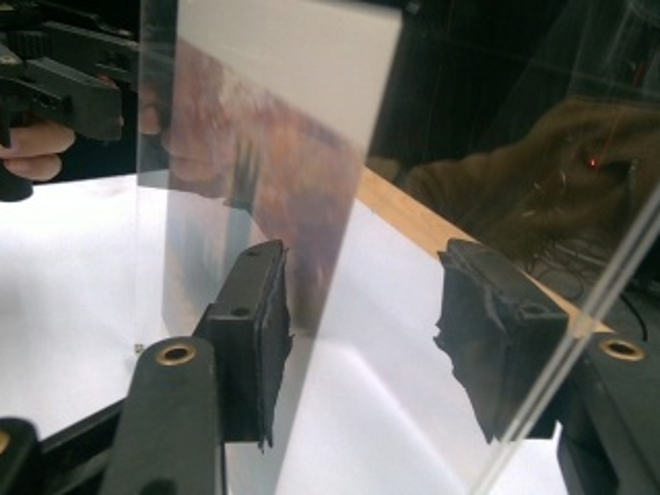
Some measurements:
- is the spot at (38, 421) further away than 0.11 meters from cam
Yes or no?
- Yes.
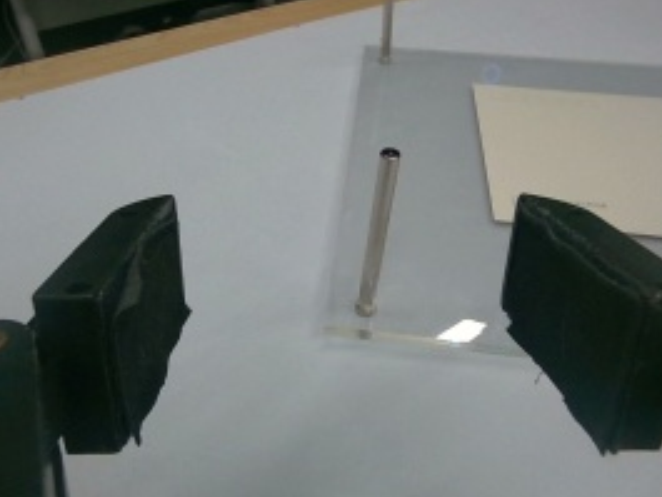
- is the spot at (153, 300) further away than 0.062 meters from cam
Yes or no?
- Yes.
